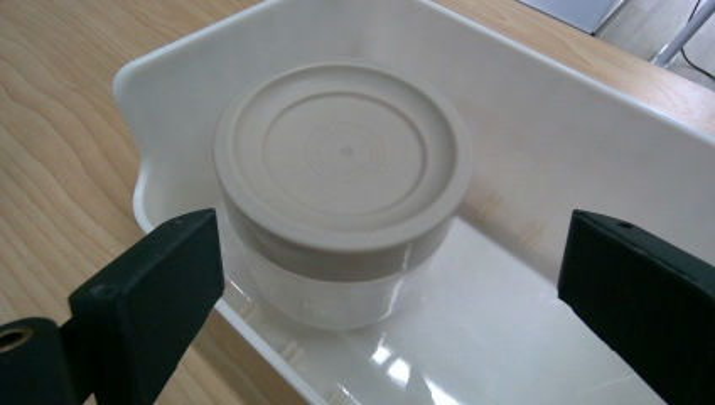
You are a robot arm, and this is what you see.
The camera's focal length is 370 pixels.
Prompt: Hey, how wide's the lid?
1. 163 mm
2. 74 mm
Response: 2

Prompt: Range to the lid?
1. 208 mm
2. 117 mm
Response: 2

